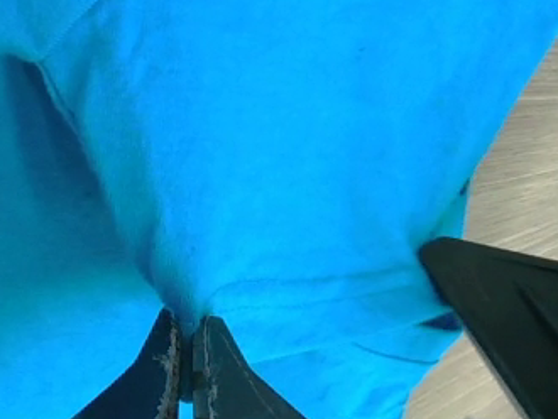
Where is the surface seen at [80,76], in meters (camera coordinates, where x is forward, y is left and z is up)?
(0.135, 0.041, 0.027)

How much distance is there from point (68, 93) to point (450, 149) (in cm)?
14.7

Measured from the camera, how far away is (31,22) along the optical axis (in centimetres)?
12.4

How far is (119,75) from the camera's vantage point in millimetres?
142

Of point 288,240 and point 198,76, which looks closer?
point 198,76

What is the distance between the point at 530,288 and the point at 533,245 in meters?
0.139

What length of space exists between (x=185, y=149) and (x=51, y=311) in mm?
51

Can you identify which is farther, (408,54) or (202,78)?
(408,54)

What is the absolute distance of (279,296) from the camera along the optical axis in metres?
0.206

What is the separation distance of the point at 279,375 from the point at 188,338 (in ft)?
0.362

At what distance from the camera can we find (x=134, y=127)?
0.149 metres

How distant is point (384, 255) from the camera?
239 millimetres

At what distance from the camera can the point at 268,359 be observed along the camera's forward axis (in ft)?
0.714

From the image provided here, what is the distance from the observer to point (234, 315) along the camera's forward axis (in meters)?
0.196

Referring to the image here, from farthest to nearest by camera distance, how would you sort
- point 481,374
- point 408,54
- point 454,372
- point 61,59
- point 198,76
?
point 481,374 > point 454,372 > point 408,54 > point 198,76 > point 61,59

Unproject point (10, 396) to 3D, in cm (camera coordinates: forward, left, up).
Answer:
(15.1, 6.4, -4.5)

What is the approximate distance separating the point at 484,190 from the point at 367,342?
0.292ft

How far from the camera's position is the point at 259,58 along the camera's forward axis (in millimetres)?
172

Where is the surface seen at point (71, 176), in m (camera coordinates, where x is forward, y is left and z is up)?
(0.142, 0.045, 0.007)

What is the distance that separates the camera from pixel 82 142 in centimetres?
14.0

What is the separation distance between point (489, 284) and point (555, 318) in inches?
0.95

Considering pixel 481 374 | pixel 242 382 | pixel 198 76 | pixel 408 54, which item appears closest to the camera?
pixel 242 382

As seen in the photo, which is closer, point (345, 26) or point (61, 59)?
point (61, 59)
